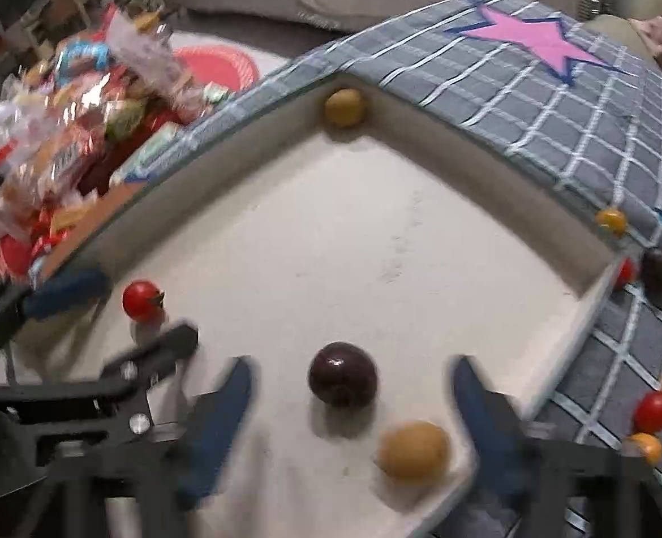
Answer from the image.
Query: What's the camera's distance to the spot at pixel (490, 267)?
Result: 16.2 centimeters
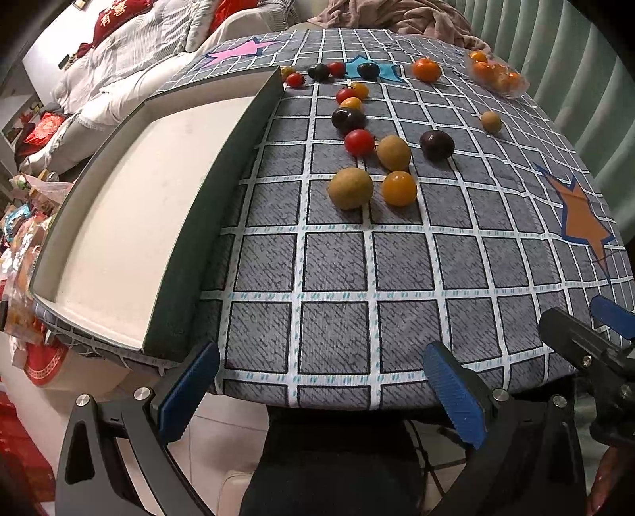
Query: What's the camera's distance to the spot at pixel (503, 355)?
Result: 10.4 centimeters
